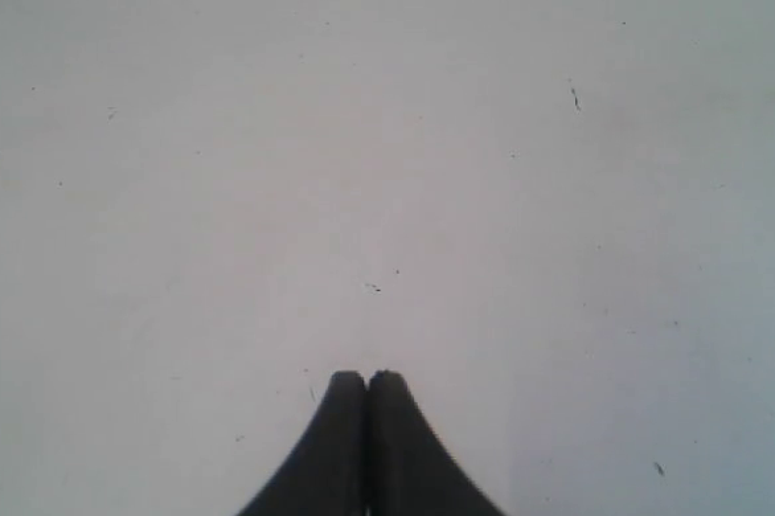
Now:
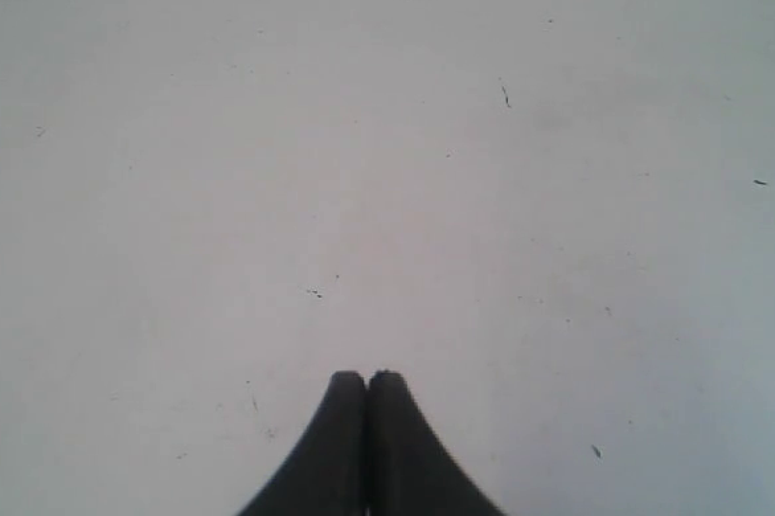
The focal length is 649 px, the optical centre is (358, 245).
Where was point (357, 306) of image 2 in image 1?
[415, 304]
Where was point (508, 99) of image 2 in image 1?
[577, 101]
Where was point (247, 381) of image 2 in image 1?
[304, 372]
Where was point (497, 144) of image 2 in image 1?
[565, 147]
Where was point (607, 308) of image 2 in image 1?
[675, 323]
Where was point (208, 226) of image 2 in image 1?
[270, 215]
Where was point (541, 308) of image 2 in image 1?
[605, 319]
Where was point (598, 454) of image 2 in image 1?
[661, 473]
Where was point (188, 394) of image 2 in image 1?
[246, 380]
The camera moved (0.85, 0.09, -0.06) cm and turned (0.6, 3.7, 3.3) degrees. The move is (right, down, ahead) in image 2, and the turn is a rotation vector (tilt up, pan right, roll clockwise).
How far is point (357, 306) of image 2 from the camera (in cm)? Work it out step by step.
Match in image 1: (415, 304)
Lens distortion: small
Without the rotation = (415, 304) rotated by (-0.6, -3.7, -3.3) degrees = (376, 308)
Shift in x = 376 - 357 = 19 px
Pixels from centre = 376 - 358 = 18 px
Depth = (focal length × move right - pixels from centre × move ahead) / shift = (649 × 0.85 - 18 × (-0.06)) / 19 = (551.65 - (-1.08)) / 19 = 552.73 / 19 = 29.1 cm
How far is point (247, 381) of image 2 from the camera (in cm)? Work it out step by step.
Match in image 1: (304, 372)
Lens distortion: small
Without the rotation = (304, 372) rotated by (-0.6, -3.7, -3.3) degrees = (269, 384)
Shift in x = 269 - 247 = 22 px
Pixels from centre = 269 - 358 = -89 px
Depth = (focal length × move right - pixels from centre × move ahead) / shift = (649 × 0.85 - (-89) × (-0.06)) / 22 = (551.65 - 5.34) / 22 = 546.31 / 22 = 24.8 cm
